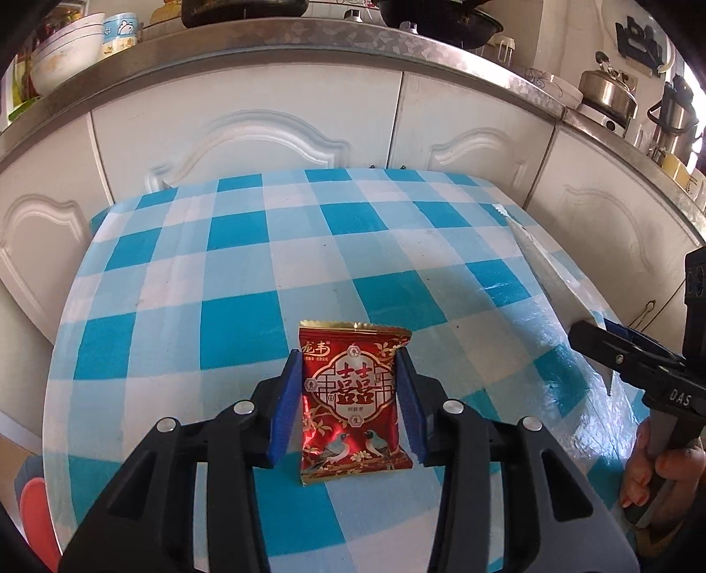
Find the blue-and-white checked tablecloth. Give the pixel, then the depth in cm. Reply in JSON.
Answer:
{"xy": [230, 273], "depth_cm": 19.4}

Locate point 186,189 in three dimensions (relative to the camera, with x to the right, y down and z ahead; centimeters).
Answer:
(-20.5, -12.4, 28.1)

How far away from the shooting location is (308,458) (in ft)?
0.344

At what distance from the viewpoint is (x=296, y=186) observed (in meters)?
0.303

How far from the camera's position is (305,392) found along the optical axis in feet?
0.365

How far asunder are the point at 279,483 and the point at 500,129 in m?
0.567

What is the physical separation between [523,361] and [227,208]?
309 mm

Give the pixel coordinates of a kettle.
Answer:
(608,92)

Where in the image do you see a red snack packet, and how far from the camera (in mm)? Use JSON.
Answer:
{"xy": [353, 396], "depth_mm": 111}

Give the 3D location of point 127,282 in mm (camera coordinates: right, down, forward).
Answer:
(-188, -4, 173)

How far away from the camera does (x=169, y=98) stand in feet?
0.662

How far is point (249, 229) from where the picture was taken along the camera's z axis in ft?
0.770

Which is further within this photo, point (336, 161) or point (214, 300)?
point (336, 161)

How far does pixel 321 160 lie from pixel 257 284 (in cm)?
23.2

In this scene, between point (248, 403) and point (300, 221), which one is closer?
point (248, 403)

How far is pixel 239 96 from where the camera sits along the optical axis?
239mm

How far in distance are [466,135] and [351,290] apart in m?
0.370

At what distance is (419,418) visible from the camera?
0.075 metres

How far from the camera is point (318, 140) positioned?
1.048ft

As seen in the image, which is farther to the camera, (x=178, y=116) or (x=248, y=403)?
(x=178, y=116)

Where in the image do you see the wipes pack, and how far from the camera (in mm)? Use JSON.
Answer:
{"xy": [551, 277], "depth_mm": 125}
